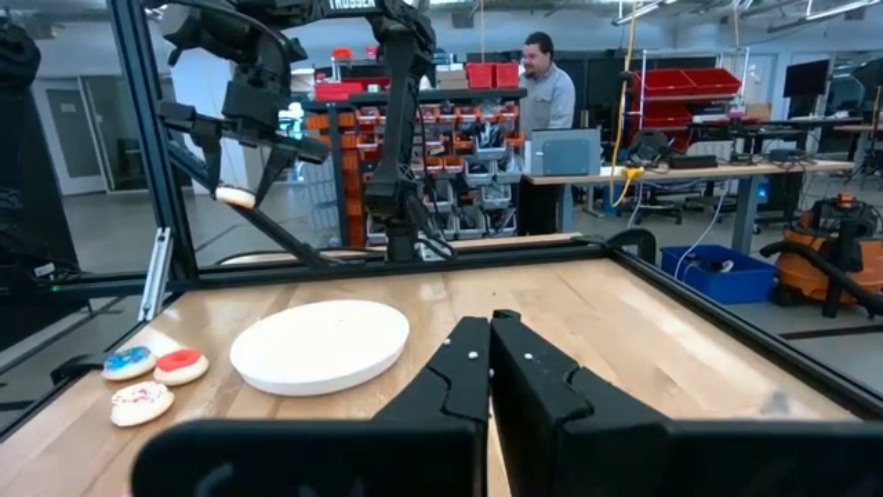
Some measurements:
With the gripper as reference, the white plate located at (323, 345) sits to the left.
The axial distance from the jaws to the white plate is three hundred thirty-nine millimetres.
